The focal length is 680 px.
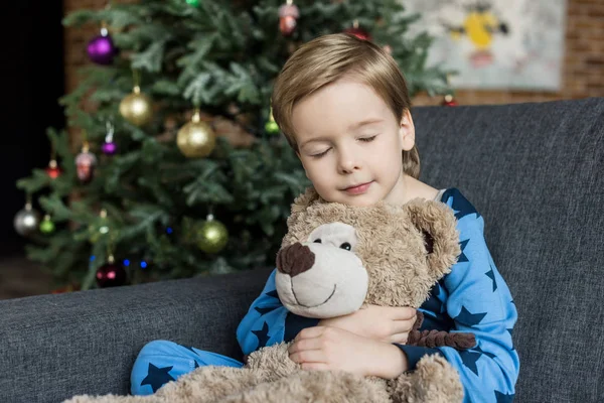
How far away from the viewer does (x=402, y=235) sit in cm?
102

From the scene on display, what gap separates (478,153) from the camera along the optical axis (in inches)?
56.4

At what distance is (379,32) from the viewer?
241cm

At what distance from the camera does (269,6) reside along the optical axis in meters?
2.23

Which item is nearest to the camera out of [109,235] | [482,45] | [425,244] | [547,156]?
[425,244]

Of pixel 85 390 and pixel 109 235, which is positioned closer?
pixel 85 390

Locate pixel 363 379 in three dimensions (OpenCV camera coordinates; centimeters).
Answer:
(9, 24, 94)

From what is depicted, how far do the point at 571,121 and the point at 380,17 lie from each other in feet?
4.14

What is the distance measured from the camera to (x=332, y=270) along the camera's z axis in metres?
0.93

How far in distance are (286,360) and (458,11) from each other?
4026mm

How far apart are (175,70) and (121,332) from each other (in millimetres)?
1459

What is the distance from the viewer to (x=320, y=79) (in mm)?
1051

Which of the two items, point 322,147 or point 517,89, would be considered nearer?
point 322,147

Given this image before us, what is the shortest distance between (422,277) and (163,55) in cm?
166

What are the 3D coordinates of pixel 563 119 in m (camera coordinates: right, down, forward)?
(0.51, -0.16, 1.33)

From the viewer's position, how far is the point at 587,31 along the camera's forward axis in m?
5.20

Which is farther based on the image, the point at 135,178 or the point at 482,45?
the point at 482,45

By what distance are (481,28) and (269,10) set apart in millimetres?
2891

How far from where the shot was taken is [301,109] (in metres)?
1.07

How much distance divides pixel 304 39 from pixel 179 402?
5.33 ft

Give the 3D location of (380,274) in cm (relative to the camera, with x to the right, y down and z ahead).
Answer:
(11, 11, 99)

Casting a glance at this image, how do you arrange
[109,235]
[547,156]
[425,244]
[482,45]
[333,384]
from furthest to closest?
[482,45] → [109,235] → [547,156] → [425,244] → [333,384]

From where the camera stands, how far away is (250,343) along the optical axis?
1.26m
